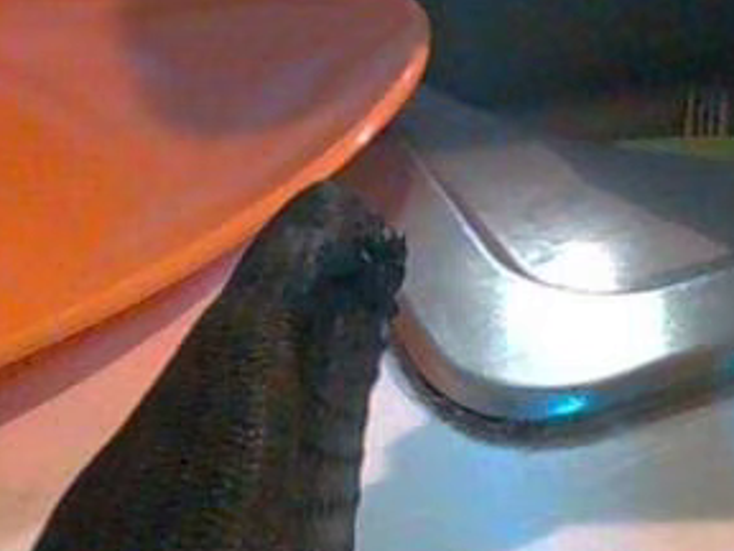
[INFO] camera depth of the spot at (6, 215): 20 cm.
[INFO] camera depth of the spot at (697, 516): 13 cm.
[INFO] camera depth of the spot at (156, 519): 7 cm.
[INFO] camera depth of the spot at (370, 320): 10 cm.
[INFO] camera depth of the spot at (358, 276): 9 cm.
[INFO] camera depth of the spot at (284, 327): 8 cm.
